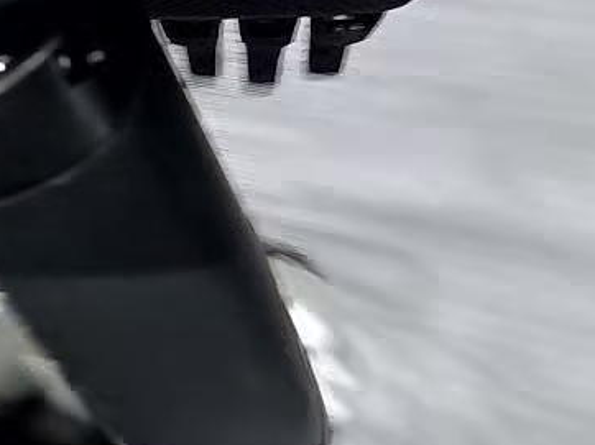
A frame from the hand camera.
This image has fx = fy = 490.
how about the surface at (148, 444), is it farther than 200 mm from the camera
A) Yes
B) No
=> B)
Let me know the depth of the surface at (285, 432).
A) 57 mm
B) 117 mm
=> B)
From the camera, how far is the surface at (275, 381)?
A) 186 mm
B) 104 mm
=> B)
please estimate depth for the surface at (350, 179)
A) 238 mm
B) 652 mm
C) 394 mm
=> B)
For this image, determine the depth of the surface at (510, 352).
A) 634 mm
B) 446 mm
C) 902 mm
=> A)
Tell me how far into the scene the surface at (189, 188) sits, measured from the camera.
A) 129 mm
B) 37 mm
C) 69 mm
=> C)
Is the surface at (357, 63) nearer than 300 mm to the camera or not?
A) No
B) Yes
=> A)
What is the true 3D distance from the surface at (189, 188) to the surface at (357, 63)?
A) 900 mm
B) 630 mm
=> B)
